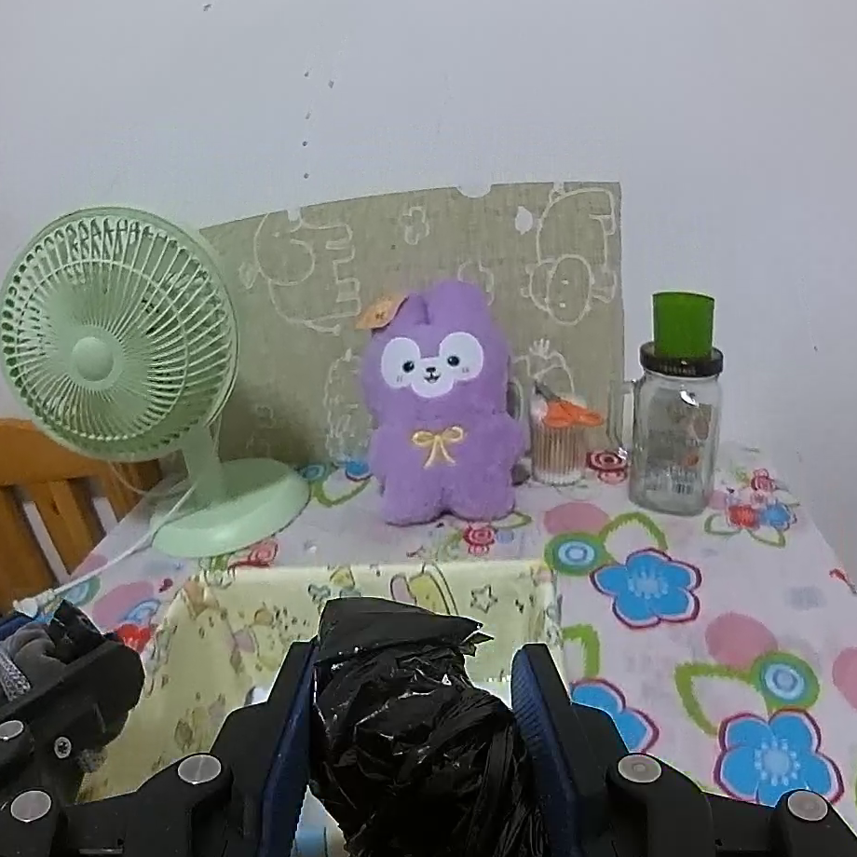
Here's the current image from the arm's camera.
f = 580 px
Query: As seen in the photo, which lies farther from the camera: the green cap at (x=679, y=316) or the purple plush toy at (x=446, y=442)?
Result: the purple plush toy
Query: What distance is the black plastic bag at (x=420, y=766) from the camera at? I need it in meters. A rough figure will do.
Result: 0.10 m
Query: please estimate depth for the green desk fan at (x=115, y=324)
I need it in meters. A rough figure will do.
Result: 0.35 m
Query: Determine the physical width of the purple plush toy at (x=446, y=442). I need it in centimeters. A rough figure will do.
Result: 12 cm
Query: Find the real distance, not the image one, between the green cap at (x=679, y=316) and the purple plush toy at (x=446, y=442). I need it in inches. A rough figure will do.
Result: 9 in
